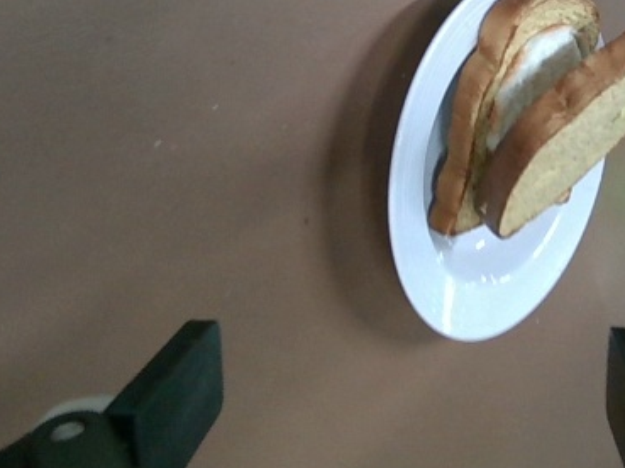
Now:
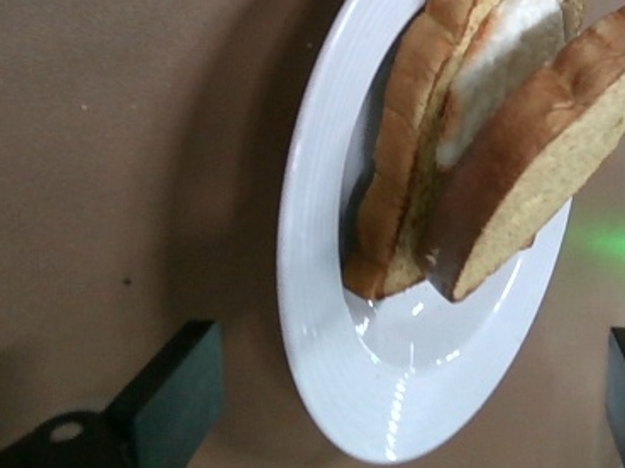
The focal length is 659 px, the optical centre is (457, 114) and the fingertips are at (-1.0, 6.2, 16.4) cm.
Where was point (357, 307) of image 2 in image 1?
[438, 240]
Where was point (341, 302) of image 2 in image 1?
[427, 237]
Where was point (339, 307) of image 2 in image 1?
[426, 240]
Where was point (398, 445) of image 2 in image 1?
[467, 329]
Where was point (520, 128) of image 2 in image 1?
[530, 130]
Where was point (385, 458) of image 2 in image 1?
[458, 337]
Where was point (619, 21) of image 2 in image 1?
[603, 54]
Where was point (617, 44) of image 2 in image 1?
[598, 72]
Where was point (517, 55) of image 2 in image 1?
[539, 75]
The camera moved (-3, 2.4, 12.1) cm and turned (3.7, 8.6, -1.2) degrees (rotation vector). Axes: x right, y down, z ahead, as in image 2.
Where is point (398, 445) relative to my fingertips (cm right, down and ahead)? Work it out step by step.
Match in image 1: (467, 329)
Lens distortion: small
Without the rotation = (467, 329) rotated by (-3.7, -8.6, 1.2) degrees = (361, 379)
Shift in y = 379 - 445 = -66 px
Pixels from centre = 379 - 114 = 265 px
Depth = (focal length × move down - pixels from centre × move ahead) / shift = (659 × 2.4 - 265 × 12.1) / (-66) = (1581.6 - 3206.5) / (-66) = -1624.9 / (-66) = 24.6 cm
Right of the camera = (x - centre x) × depth / focal length = (398 - 457) × 24.6 / 659 = -2.2 cm
Down from the camera = (y - centre y) × depth / focal length = (445 - 114) × 24.6 / 659 = 12.4 cm
From the fingertips = (right, down, depth) - fingertips = (-2.2, 12.4, 24.6) - (-1.0, 6.2, 16.4) = (-1.2, 6.2, 8.2) cm
If I closed now, would that point be between the fingertips? no
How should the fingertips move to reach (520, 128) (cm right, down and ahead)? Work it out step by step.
Match in image 1: (530, 130)
Lens distortion: small
Without the rotation = (530, 130) rotated by (-3.7, -8.6, 1.2) degrees = (430, 173)
Shift in x = 430 - 520 = -90 px
Pixels from centre = 430 - 457 = -27 px
Depth = (focal length × move right - pixels from centre × move ahead) / shift = (659 × (-3) - (-27) × 12.1) / (-90) = (-1977 - (-326.7)) / (-90) = -1650.3 / (-90) = 18.3 cm
Right of the camera = (x - centre x) × depth / focal length = (520 - 457) × 18.3 / 659 = 1.7 cm
Down from the camera = (y - centre y) × depth / focal length = (128 - 114) × 18.3 / 659 = 0.4 cm
From the fingertips = (right, down, depth) - fingertips = (1.7, 0.4, 18.3) - (-1.0, 6.2, 16.4) = (2.7, -5.8, 1.9) cm
If I closed now, would that point be between the fingertips? no
